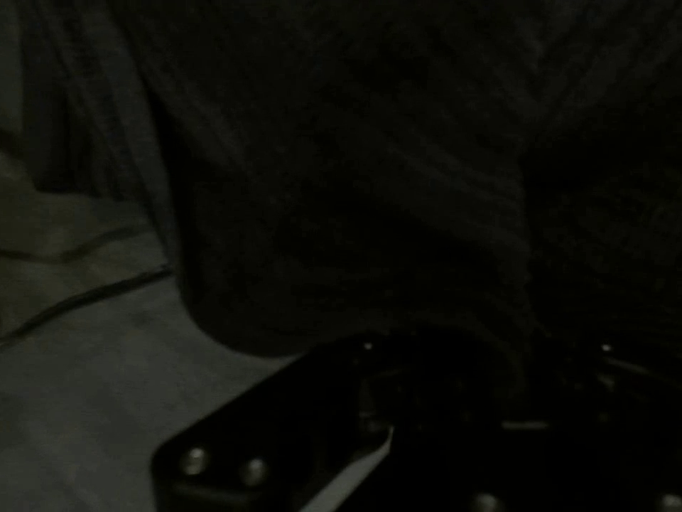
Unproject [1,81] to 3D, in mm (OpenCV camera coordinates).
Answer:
(-123, -63, 193)

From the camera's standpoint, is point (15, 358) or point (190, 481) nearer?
point (190, 481)

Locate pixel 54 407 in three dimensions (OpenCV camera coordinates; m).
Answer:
(-0.156, 0.082, 0.289)

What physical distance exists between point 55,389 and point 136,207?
14.1 centimetres

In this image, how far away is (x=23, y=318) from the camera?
25.8cm

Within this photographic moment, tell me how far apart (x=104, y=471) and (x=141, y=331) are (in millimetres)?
124

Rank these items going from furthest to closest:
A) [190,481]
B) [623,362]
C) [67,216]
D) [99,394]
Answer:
1. [99,394]
2. [67,216]
3. [623,362]
4. [190,481]

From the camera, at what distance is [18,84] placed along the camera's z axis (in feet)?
0.627

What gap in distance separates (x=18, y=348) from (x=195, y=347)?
10.8 centimetres

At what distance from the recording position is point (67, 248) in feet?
0.742

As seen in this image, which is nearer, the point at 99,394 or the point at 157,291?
the point at 157,291

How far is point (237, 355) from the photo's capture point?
22.7 cm

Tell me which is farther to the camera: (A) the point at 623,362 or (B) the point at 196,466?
(A) the point at 623,362

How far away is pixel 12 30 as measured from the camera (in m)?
0.181

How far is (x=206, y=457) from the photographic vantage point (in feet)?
0.280

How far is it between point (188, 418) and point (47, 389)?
0.085 metres

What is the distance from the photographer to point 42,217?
0.725 ft

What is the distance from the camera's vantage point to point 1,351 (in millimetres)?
278

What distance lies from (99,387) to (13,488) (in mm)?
156

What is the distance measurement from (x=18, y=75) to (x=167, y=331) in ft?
0.370

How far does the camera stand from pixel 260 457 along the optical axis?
8.7 centimetres

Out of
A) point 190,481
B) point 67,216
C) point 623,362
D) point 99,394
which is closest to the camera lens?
point 190,481

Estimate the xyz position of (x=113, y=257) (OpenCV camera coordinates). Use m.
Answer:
(-0.094, 0.000, 0.220)
